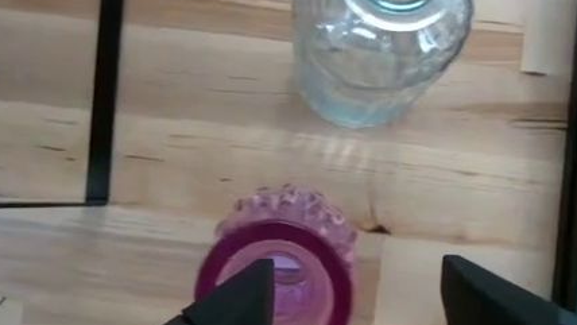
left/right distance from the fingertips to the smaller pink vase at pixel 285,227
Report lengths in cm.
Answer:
1.8 cm left
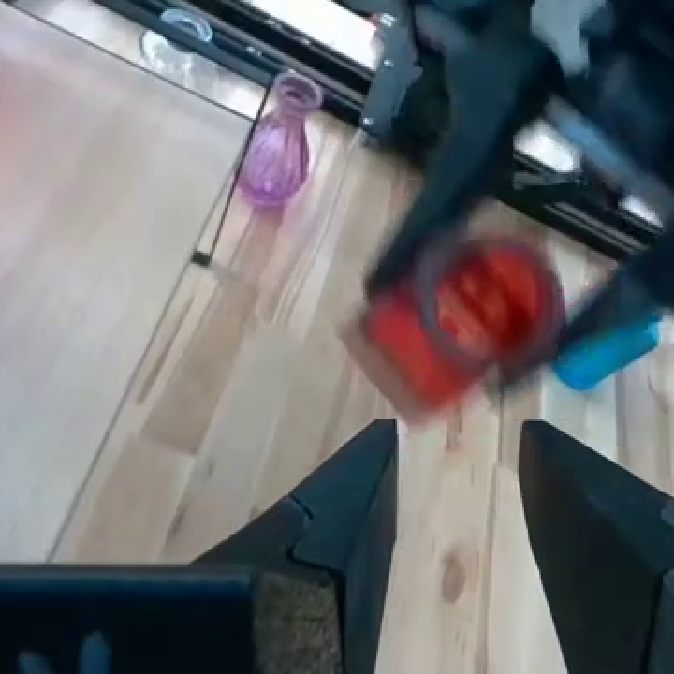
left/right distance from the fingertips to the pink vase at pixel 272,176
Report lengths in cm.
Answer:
12.4 cm left
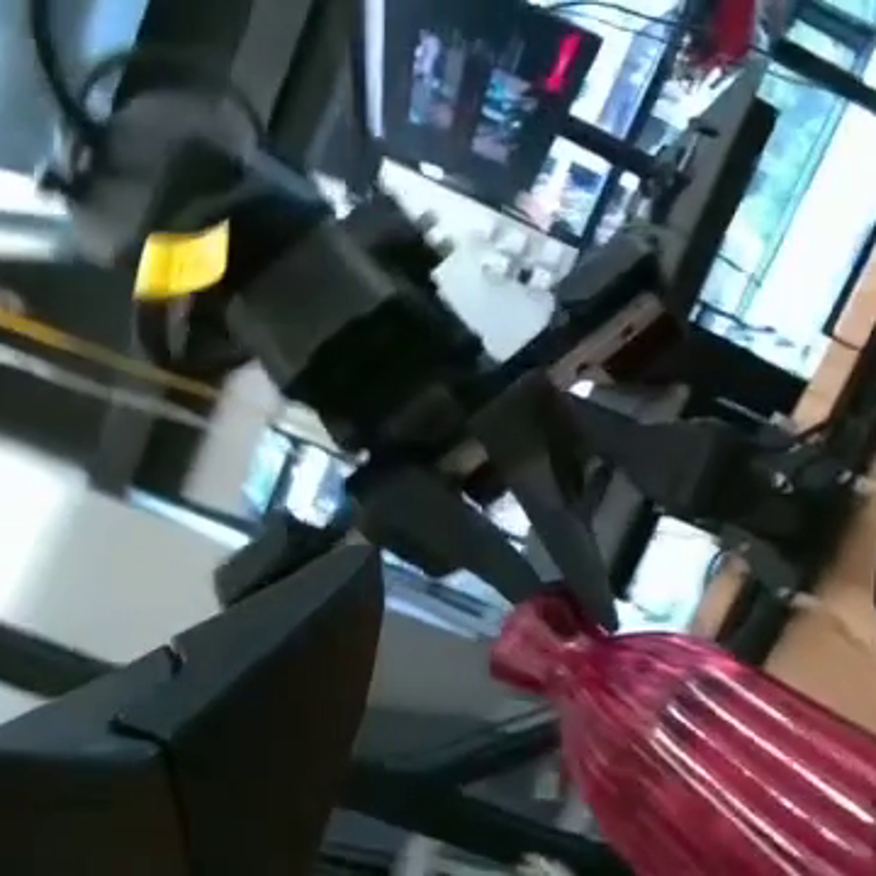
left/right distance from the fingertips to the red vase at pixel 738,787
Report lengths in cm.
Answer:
3.3 cm right
